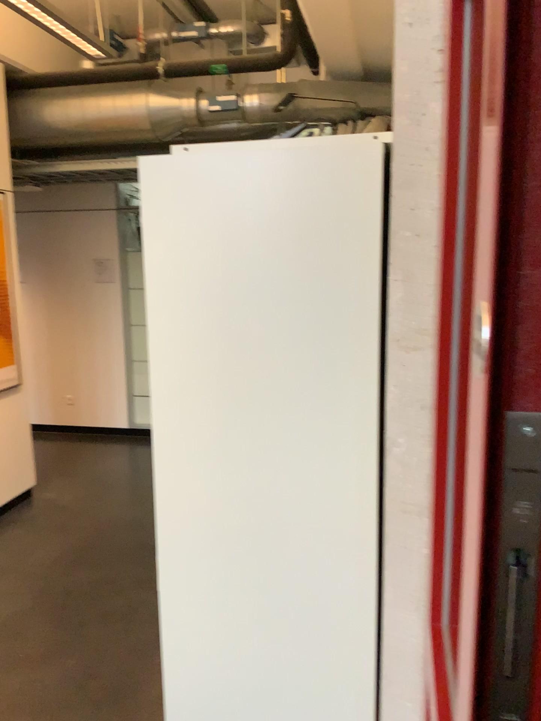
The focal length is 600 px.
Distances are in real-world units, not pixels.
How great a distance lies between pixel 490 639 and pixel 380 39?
4.12m

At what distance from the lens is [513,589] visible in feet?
1.50

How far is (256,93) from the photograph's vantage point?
4.03 meters

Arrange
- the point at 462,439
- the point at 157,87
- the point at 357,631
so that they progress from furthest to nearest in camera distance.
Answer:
the point at 157,87 > the point at 357,631 > the point at 462,439

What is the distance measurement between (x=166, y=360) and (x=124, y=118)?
3334 mm

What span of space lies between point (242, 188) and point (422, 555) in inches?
30.8

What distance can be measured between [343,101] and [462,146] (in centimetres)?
381

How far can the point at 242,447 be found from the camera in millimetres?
1297

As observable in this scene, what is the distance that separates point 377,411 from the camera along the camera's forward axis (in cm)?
119

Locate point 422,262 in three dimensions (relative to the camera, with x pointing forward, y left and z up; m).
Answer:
(1.02, -0.26, 0.15)

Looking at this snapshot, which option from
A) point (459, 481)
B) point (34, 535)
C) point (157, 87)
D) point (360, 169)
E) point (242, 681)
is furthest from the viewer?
point (157, 87)

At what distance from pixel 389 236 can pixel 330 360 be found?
0.28 meters

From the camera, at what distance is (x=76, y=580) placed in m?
3.19

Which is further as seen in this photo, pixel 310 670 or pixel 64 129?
pixel 64 129

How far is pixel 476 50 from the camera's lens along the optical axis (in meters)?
0.82

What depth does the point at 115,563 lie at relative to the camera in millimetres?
3365

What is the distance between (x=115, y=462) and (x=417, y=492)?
4231mm

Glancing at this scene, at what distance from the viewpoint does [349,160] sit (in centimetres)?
116

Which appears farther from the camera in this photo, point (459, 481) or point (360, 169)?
point (360, 169)

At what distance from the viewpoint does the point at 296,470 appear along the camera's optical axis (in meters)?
1.28

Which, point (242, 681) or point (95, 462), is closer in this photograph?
point (242, 681)

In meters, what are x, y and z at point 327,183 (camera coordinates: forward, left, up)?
(1.17, -0.11, 0.33)

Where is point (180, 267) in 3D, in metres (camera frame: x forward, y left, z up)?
(1.26, 0.19, 0.18)
